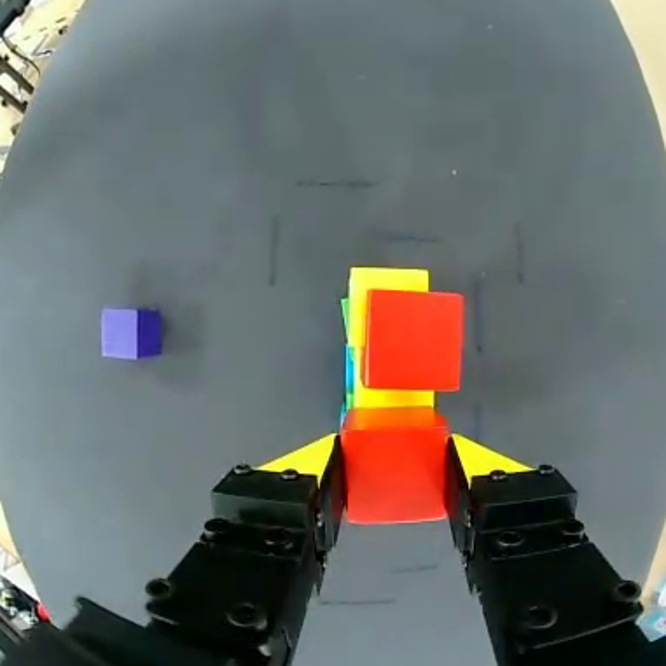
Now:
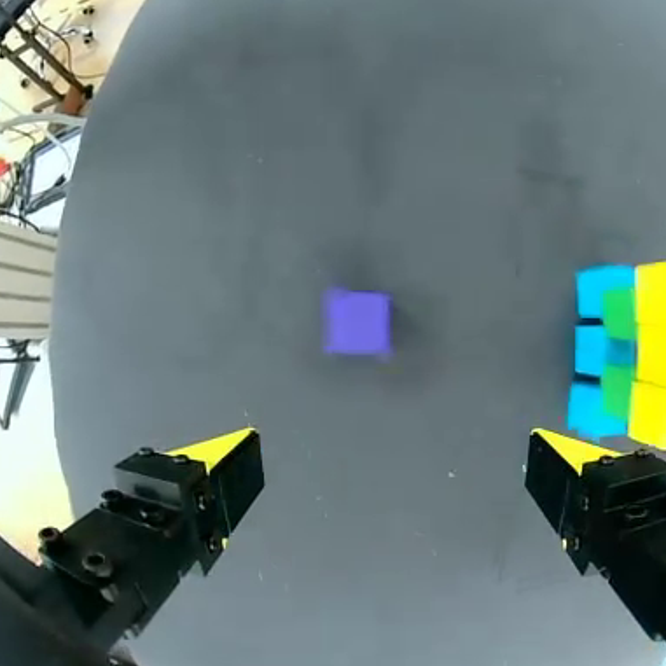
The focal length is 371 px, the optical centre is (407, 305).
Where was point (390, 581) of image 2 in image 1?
hidden
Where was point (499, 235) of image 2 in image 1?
[259, 250]
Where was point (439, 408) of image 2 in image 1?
[205, 413]
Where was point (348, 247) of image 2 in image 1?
[139, 271]
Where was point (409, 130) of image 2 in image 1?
[195, 160]
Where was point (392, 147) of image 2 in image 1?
[179, 179]
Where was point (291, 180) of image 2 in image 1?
[109, 218]
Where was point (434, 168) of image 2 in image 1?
[209, 193]
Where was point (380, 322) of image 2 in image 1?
[132, 334]
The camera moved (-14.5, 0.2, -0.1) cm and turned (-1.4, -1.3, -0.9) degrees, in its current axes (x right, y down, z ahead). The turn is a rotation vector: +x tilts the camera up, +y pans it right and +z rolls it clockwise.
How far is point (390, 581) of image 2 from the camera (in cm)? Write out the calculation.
In image 1: hidden, so can't triangulate
Depth by eye ≈ 20.0 cm
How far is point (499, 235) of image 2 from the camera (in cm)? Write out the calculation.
In image 1: (259, 250)
Lens distortion: too large to triangulate
Depth by eye ≈ 22.2 cm
